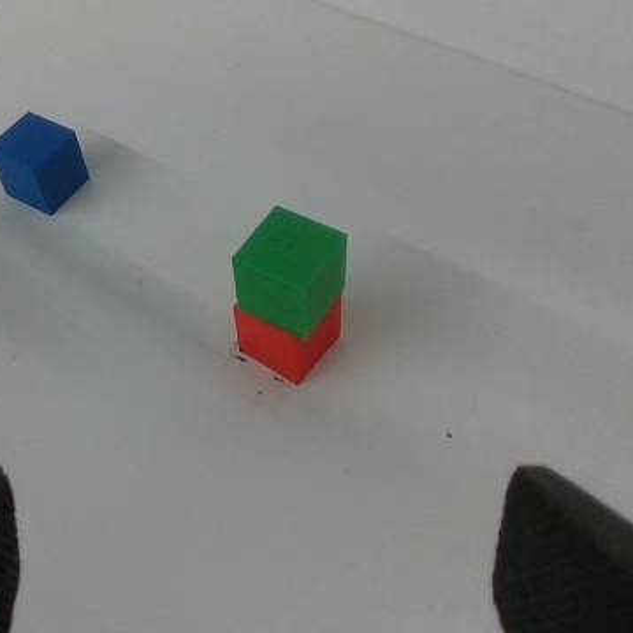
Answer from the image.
(1) The blue cube located at [34, 152] sits toward which compass direction, west or east, if this photo was taken with the camera level and looking north?
Solution: west
(2) A cursor meant for the blue cube located at [34, 152] was placed on the green cube located at [289, 261] by mistake. Which direction, as seen in this photo, corrects it: right or left?
Solution: left
(3) Scanning upward from the bottom edge of the image, which of the blue cube located at [34, 152] or the green cube located at [289, 261] do you hit first?
Solution: the green cube
(4) Rotate this image 180 degrees: would the green cube located at [289, 261] then appear higher than the blue cube located at [34, 152]?
Solution: yes
